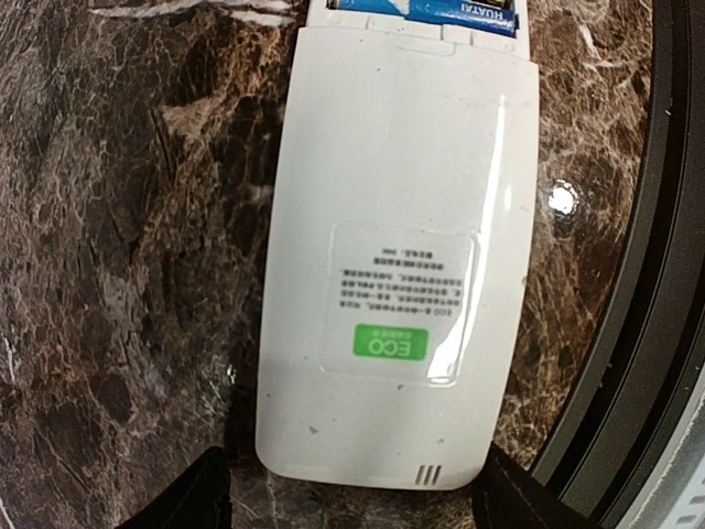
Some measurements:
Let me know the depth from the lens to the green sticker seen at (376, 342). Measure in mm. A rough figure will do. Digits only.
74

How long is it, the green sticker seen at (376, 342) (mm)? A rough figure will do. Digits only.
14

